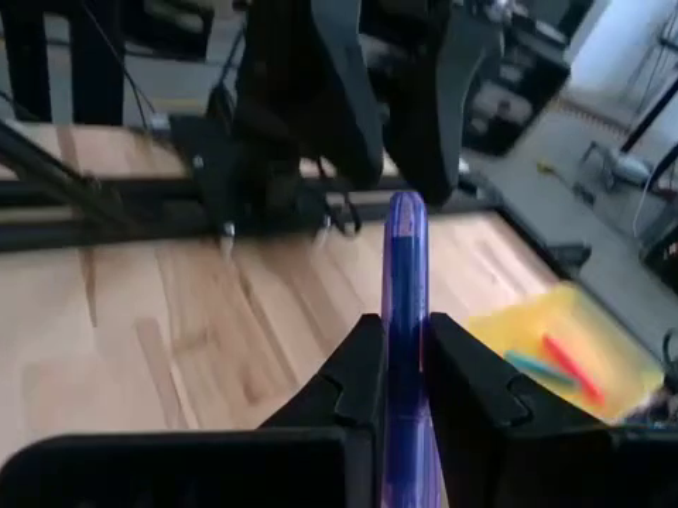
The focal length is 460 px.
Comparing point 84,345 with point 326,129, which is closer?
point 326,129

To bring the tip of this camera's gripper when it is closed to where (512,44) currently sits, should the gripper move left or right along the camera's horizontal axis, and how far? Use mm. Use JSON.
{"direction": "right", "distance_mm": 58}

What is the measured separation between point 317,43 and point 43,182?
11.46 inches

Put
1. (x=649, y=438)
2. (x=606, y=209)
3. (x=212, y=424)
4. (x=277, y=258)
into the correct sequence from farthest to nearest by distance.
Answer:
1. (x=606, y=209)
2. (x=277, y=258)
3. (x=212, y=424)
4. (x=649, y=438)

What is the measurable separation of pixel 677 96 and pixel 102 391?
161.85 inches

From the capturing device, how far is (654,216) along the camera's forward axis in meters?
3.012

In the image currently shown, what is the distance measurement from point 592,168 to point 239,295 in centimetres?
372.7

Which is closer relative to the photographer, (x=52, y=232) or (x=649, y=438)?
(x=649, y=438)

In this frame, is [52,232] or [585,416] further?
[52,232]

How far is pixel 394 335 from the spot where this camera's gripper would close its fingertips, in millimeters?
15

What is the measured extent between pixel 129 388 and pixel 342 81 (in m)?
0.278

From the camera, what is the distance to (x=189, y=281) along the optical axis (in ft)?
1.329

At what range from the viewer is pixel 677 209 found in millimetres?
2619

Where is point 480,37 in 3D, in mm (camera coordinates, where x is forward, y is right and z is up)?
(166, 53, 80)

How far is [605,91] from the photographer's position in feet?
14.270

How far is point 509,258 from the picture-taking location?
0.596 m

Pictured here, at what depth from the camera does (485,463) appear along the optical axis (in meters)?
0.062

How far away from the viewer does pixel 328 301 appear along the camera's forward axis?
17.35 inches

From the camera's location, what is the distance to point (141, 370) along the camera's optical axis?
0.334 metres

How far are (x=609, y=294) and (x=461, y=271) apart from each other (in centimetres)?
210.3

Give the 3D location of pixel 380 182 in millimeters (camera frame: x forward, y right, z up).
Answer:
(601, 56, 94)

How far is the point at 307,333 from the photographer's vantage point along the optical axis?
405 mm

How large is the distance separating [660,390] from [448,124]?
1.597ft

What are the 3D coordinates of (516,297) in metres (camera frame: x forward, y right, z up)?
(0.539, 0.214, -0.052)

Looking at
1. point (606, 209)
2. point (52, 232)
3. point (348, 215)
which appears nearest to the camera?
point (52, 232)

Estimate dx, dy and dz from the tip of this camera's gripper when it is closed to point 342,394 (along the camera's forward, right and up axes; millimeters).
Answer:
(-41, -16, -2)

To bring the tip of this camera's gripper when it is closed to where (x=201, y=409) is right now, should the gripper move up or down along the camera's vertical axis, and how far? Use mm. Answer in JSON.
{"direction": "down", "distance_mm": 92}
